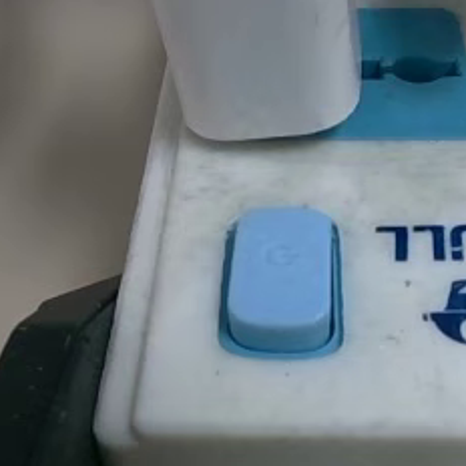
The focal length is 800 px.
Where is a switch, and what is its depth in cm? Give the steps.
Location: (280, 278)
Endpoints: (227, 280), (334, 280)
Size in pixels = 334 - 227 = 107 px
Real size ≈ 1.1 cm
Distance = focal length × real size / size in pixels = 800 × 1.1 / 107 = 8.2 cm
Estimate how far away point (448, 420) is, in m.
0.077
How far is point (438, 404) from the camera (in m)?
0.079
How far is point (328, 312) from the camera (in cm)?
8.3
